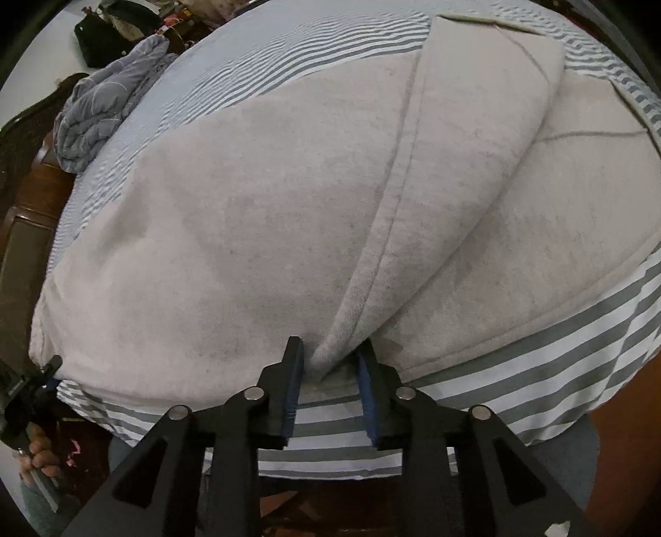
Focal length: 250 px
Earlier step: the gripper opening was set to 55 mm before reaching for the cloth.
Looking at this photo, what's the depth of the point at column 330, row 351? approx. 4.3 inches
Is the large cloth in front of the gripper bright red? No, the large cloth in front of the gripper is a plain beige or light grey.
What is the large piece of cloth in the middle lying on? It is lying on a bed with a striped cover.
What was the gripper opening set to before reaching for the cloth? 55 mm
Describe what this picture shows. A black two-fingered gripper is at the edge of a bed with a striped cover, where a large beige cloth lies partly folded over, with a bundled grey quilted cloth at the upper left and part of a hand at the lower left.
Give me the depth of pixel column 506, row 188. approx. 3.7 inches
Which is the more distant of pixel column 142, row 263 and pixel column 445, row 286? pixel column 142, row 263
